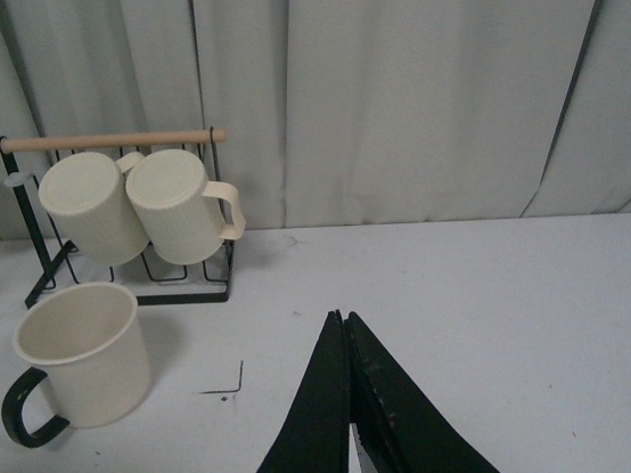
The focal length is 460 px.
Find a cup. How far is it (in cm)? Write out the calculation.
Position in the image: (80, 337)
Opposite edges: (49, 298), (91, 427)
Size in pixels = sqrt((91 - 49)^2 + (427 - 298)^2) = 136 px
Real size: about 11.3 cm
Distance = focal length * real size / size in pixels = 460 * 11.3 / 136 = 38.2 cm
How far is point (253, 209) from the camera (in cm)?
61.7
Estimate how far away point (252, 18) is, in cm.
46.8
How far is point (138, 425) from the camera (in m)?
0.380
